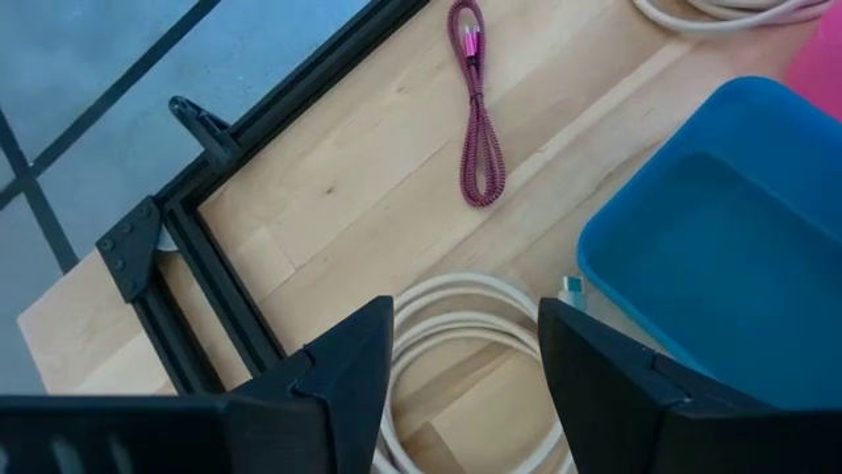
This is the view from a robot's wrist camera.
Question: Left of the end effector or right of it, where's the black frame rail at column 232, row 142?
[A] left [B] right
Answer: [A]

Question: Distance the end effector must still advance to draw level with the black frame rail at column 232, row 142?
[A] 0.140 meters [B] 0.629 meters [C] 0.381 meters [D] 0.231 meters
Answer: [D]

